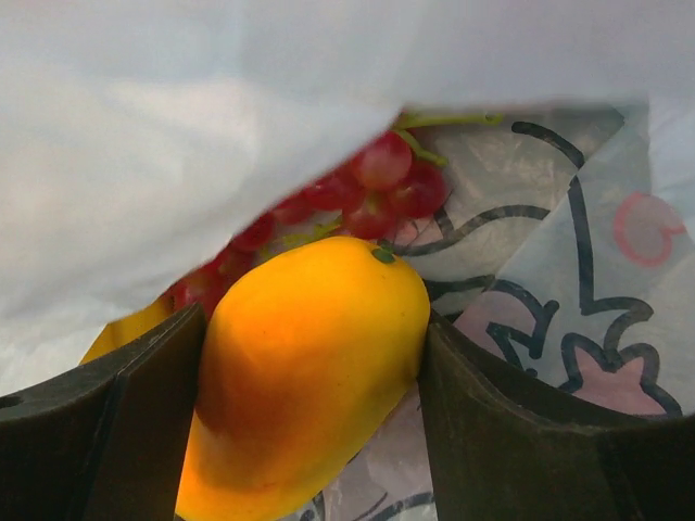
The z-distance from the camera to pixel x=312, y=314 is 12.1 cm.
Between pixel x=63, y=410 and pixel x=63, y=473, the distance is 0.9 cm.
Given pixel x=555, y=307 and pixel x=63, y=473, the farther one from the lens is pixel x=555, y=307.
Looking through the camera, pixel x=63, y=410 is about 6.7 cm away.
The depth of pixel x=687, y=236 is 12.9 cm.
